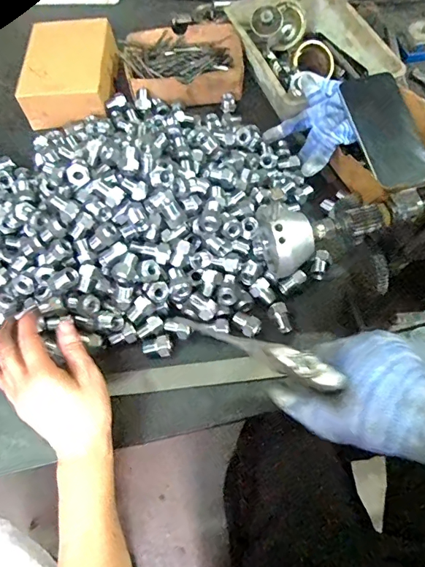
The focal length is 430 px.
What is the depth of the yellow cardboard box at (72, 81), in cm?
63.2
